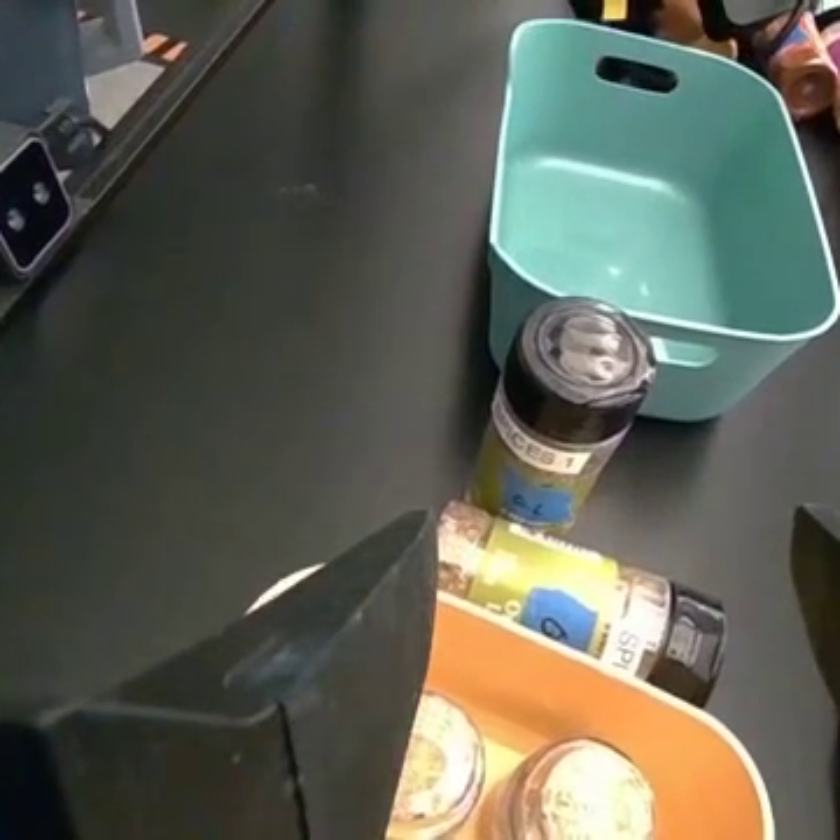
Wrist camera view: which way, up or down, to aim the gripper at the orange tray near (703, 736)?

down

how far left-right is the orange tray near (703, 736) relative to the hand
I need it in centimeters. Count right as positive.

3.7

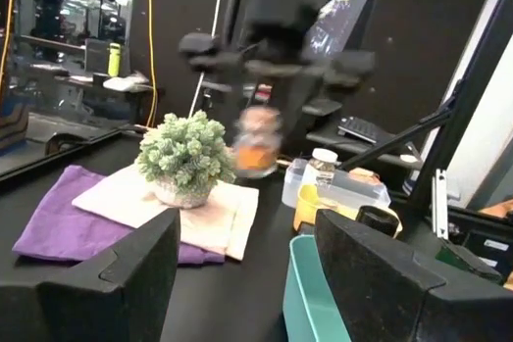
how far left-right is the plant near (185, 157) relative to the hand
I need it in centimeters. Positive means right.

-4.5

